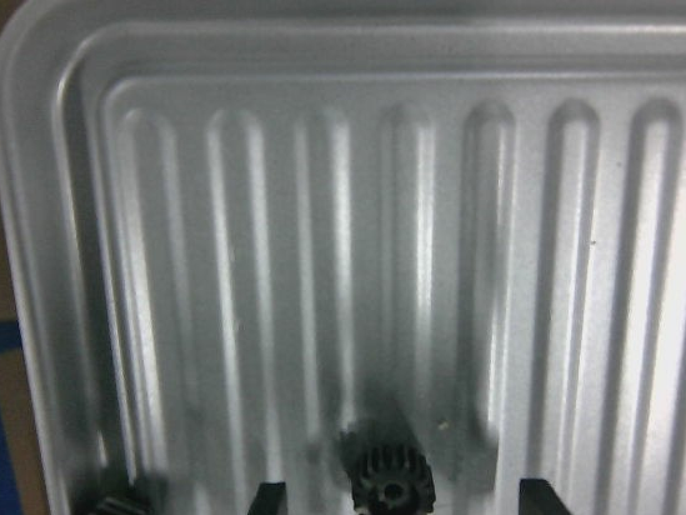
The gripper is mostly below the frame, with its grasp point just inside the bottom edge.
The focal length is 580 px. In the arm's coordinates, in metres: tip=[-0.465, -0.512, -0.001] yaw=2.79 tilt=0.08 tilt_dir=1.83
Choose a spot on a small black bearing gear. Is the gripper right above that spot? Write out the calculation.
Small black bearing gear: pixel (394, 481)
Where the gripper would land: (401, 509)
Error right in the picture ≈ -0.002 m
Error up in the picture ≈ 0.012 m
Picture right, in the arm's axes = (cos(yaw), sin(yaw)) = (cos(2.79), sin(2.79)) = (-0.939, 0.344)
Picture up, in the arm's axes = (-sin(yaw), cos(yaw)) = (-0.344, -0.939)
Move = error right * picture right + error up * picture up = -0.002 * (-0.939, 0.344) + 0.012 * (-0.344, -0.939) = (-0.002, -0.012) m
New position = tip + move = (-0.465, -0.512) + (-0.002, -0.012) = (-0.467, -0.524) m
Length of the move = sqrt((-0.002)^2 + (-0.012)^2) = 0.012 m
Lined up (within 0.02 m)? 0.012 < 0.02, so yes
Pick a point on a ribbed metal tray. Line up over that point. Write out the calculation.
Ribbed metal tray: pixel (290, 224)
Where the gripper would land: (401, 509)
Error right in the picture ≈ -0.027 m
Error up in the picture ≈ 0.079 m
Picture right, in the arm's axes = (cos(yaw), sin(yaw)) = (cos(2.79), sin(2.79)) = (-0.939, 0.344)
Picture up, in the arm's axes = (-sin(yaw), cos(yaw)) = (-0.344, -0.939)
Move = error right * picture right + error up * picture up = -0.027 * (-0.939, 0.344) + 0.079 * (-0.344, -0.939) = (-0.002, -0.083) m
New position = tip + move = (-0.465, -0.512) + (-0.002, -0.083) = (-0.467, -0.595) m
Length of the move = sqrt((-0.002)^2 + (-0.083)^2) = 0.083 m
Lined up before the move (within 0.02 m)? 0.083 >= 0.02, so no
